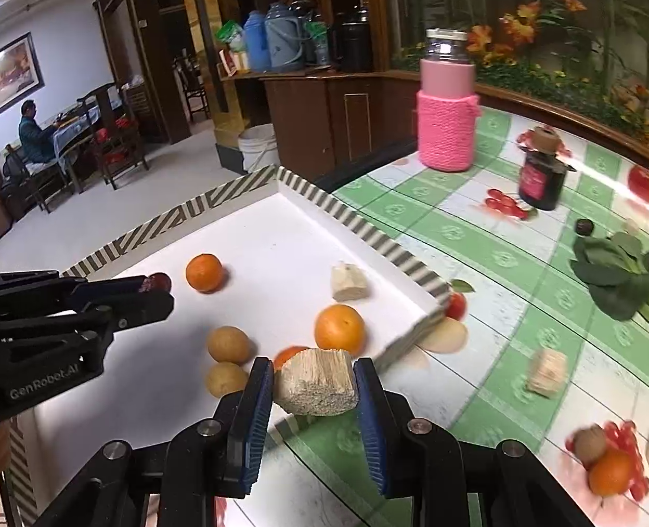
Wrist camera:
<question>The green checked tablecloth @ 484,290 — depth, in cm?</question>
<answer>Roughly 23.4 cm</answer>
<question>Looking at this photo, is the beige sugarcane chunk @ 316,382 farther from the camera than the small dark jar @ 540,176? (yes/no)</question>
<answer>No</answer>
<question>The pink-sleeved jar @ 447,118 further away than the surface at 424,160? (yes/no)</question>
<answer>No</answer>
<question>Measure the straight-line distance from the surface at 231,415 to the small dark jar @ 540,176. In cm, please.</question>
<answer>Roughly 37.2 cm</answer>
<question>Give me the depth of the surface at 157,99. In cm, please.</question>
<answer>Roughly 280.6 cm</answer>
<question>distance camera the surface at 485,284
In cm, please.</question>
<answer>Roughly 23.8 cm</answer>
